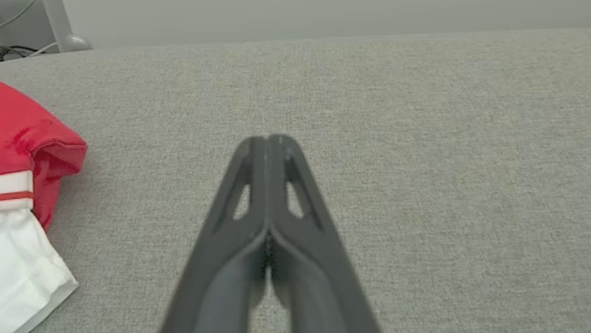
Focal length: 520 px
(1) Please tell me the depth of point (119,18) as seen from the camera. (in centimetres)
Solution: 69.0 cm
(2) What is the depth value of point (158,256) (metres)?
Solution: 0.272 m
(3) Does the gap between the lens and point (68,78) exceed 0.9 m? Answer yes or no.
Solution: no
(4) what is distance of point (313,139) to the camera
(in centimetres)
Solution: 33.6 cm
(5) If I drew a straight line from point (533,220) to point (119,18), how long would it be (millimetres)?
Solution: 600 mm
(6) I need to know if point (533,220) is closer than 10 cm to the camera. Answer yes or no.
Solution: no
